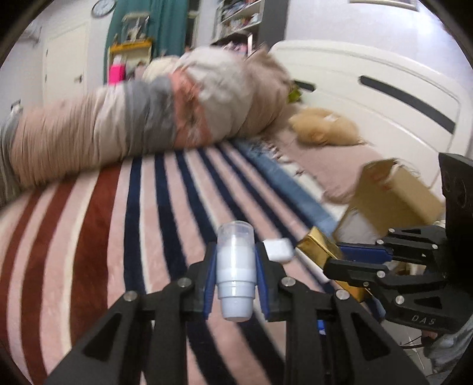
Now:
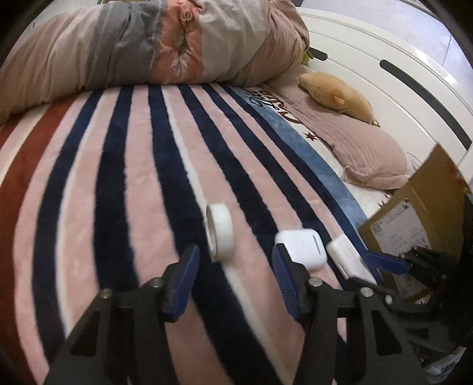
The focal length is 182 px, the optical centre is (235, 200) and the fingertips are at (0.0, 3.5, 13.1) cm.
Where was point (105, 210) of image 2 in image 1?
[168, 238]
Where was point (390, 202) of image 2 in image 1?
[346, 212]
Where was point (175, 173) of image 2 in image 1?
[204, 216]
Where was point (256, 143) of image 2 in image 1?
[254, 189]
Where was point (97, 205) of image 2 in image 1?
[163, 236]
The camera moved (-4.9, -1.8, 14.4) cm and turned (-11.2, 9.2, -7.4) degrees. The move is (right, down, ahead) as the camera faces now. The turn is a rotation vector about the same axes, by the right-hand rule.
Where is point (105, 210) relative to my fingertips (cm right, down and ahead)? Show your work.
Same point in image 1: (168, 238)
Lens distortion: too large to triangulate
Depth ≈ 12.7 cm
Right of the camera ≈ -11.2 cm
Down from the camera ≈ 0.9 cm
Offset = (right, down, depth) − fingertips = (-11.2, 0.9, 12.7) − (0.0, 3.5, 13.1) = (-11.2, -2.6, -0.4) cm
Between the fingers? no
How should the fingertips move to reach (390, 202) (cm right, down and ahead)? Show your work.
Same point in image 1: (346, 212)
Lens distortion: too large to triangulate
Depth ≈ 17.2 cm
Right of the camera ≈ 20.1 cm
Down from the camera ≈ 0.3 cm
Offset = (right, down, depth) − fingertips = (20.1, 0.3, 17.2) − (0.0, 3.5, 13.1) = (20.1, -3.2, 4.1) cm
Between the fingers? no
